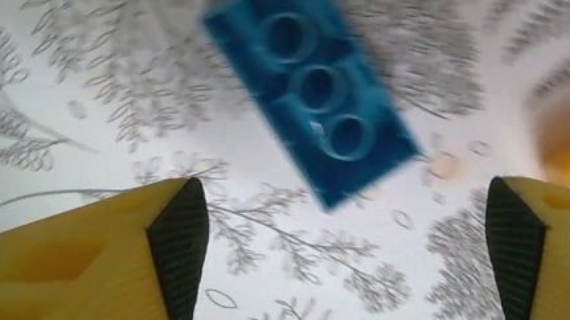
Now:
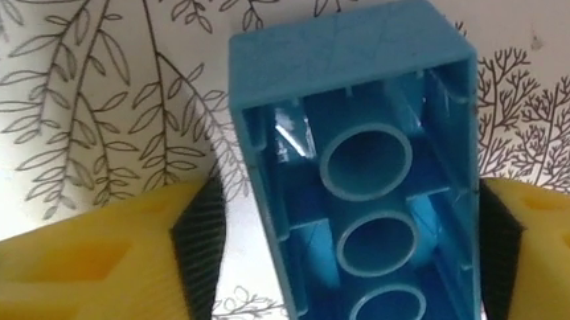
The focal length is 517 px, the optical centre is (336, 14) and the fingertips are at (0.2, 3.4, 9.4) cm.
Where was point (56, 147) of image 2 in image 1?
[126, 102]
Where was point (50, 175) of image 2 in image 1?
[127, 121]
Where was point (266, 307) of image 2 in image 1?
[289, 197]
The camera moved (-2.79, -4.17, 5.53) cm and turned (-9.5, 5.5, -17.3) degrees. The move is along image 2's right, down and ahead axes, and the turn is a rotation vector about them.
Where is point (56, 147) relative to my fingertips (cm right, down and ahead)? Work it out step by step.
In image 1: (126, 102)
Lens distortion: small
Without the rotation = (126, 102) rotated by (9.5, -5.5, 17.3) degrees = (63, -58)
Shift in y = -58 - 147 = -205 px
Pixels from centre = -58 - 14 = -72 px
Depth = (focal length * move down - pixels from centre * move ahead) / shift = (517 * (-4.17) - (-72) * 5.53) / (-205) = (-2155.89 - (-398.16)) / (-205) = -1757.73 / (-205) = 8.6 cm
Right of the camera = (x - centre x) * depth / focal length = (56 - 336) * 8.6 / 517 = -4.7 cm
Down from the camera = (y - centre y) * depth / focal length = (147 - 14) * 8.6 / 517 = 2.2 cm
Offset = (right, down, depth) - fingertips = (-4.7, 2.2, 8.6) - (0.2, 3.4, 9.4) = (-4.9, -1.2, -0.8) cm
Would closing now pinch that exact spot? maybe
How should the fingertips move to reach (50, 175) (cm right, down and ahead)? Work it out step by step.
In image 1: (127, 121)
Lens distortion: small
Without the rotation = (127, 121) rotated by (9.5, -5.5, 17.3) degrees = (59, -39)
Shift in y = -39 - 175 = -214 px
Pixels from centre = -39 - 14 = -53 px
Depth = (focal length * move down - pixels from centre * move ahead) / shift = (517 * (-4.17) - (-53) * 5.53) / (-214) = (-2155.89 - (-293.09)) / (-214) = -1862.8 / (-214) = 8.7 cm
Right of the camera = (x - centre x) * depth / focal length = (50 - 336) * 8.7 / 517 = -4.8 cm
Down from the camera = (y - centre y) * depth / focal length = (175 - 14) * 8.7 / 517 = 2.7 cm
Offset = (right, down, depth) - fingertips = (-4.8, 2.7, 8.7) - (0.2, 3.4, 9.4) = (-5.0, -0.7, -0.7) cm
Would closing now pinch that exact spot? no
